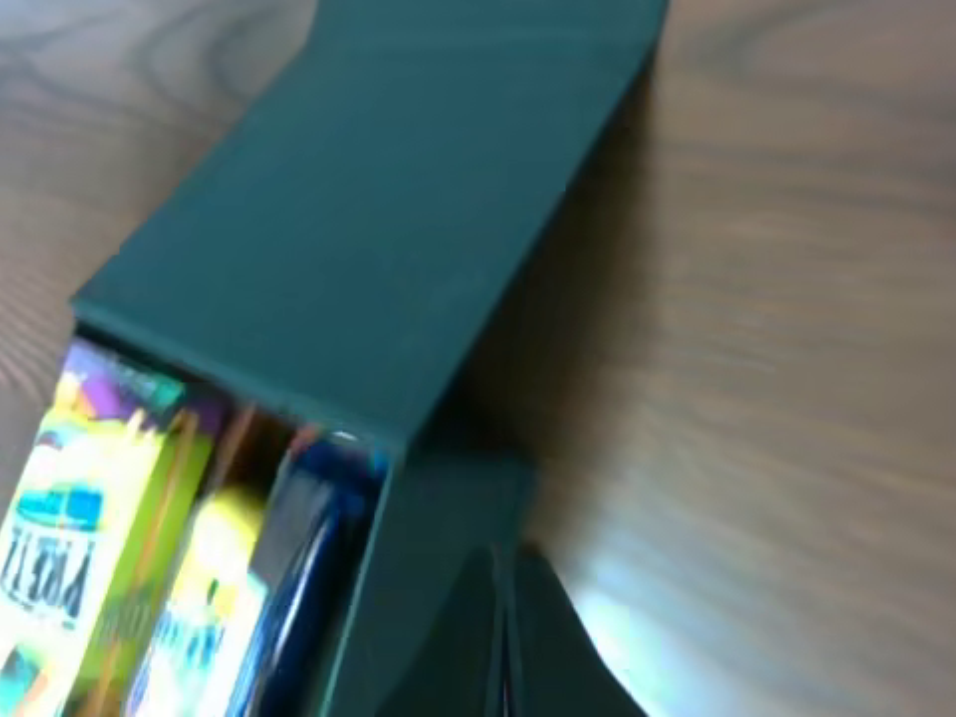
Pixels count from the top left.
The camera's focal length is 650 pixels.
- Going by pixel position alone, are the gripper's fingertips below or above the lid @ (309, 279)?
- Below.
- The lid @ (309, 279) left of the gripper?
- Yep.
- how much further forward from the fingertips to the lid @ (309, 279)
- 14.9 cm.
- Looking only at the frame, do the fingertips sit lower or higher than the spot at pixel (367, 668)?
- Higher.
